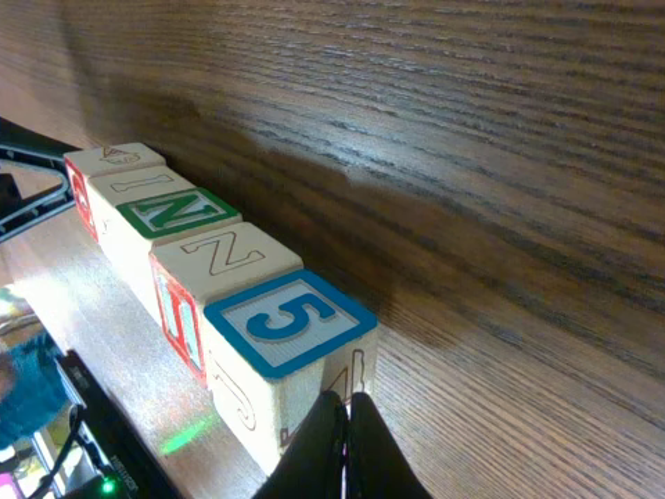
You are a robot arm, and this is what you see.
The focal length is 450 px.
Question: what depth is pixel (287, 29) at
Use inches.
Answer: 4.4 inches

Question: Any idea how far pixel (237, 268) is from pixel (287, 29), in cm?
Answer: 6.1 centimeters

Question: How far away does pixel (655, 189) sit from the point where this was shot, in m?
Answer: 0.066 meters

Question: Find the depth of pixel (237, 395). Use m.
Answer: 0.102 meters

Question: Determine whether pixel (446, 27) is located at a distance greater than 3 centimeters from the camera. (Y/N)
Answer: Y

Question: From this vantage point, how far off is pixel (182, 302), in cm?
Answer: 11.3 centimeters

